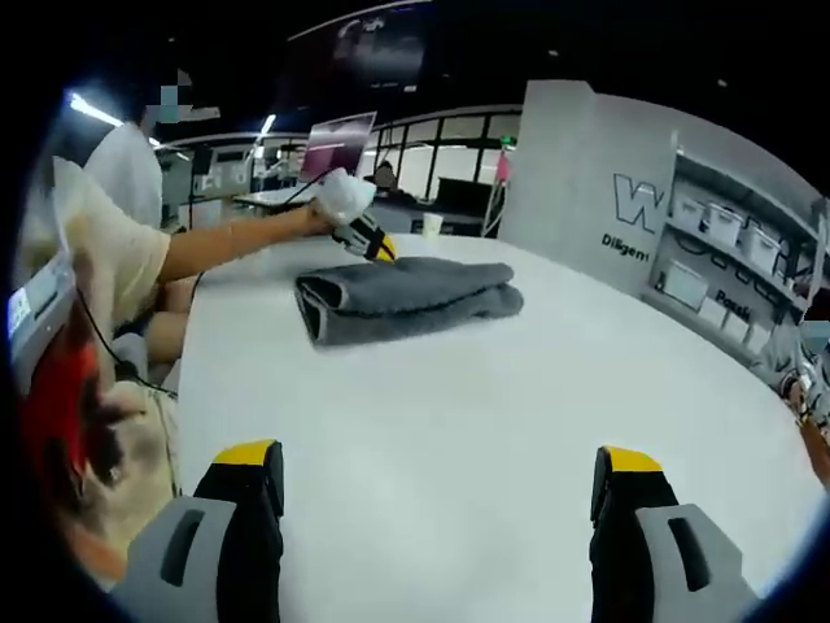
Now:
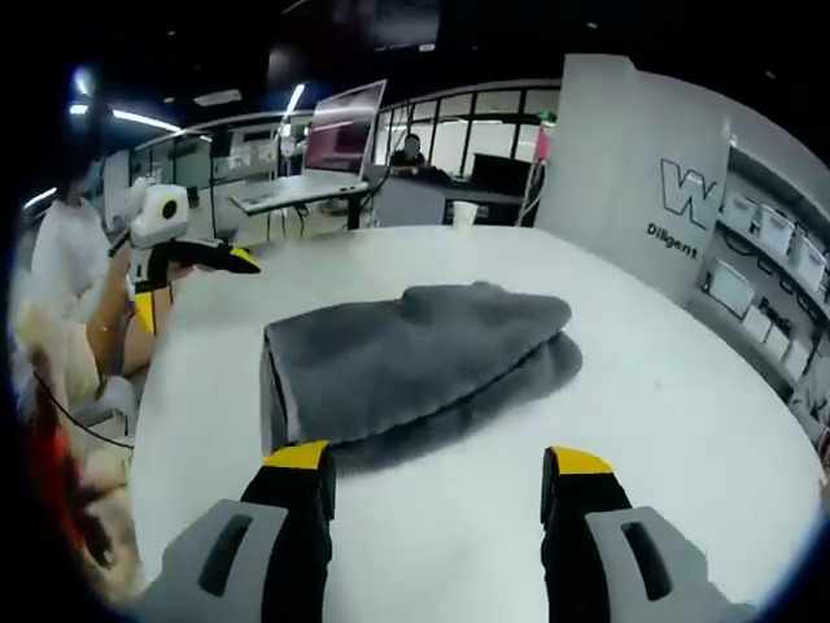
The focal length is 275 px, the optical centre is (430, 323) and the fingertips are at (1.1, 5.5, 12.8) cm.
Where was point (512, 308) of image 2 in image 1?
[469, 268]
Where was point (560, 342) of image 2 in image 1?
[506, 290]
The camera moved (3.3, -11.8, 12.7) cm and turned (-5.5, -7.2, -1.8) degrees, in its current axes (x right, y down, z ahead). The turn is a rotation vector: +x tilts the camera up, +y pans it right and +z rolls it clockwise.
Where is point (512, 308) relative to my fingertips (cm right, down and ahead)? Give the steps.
Same point in image 1: (469, 268)
Lens distortion: small
With the camera's turn undone = (469, 268) rotated by (5.5, 7.2, 1.8) degrees = (509, 240)
Parallax in y = 240 - 308 = -68 px
Pixels from centre = 240 - 323 = -83 px
Depth = (focal length * move down - pixels from centre * move ahead) / parallax = (275 * (-11.8) - (-83) * 12.7) / (-68) = (-3245 - (-1054.1)) / (-68) = -2190.9 / (-68) = 32.2 cm
Right of the camera ~ 10.0 cm
Down from the camera ~ -1.9 cm
Offset = (right, down, depth) - fingertips = (10.0, -1.9, 32.2) - (1.1, 5.5, 12.8) = (8.9, -7.4, 19.4) cm
Between the fingers? no
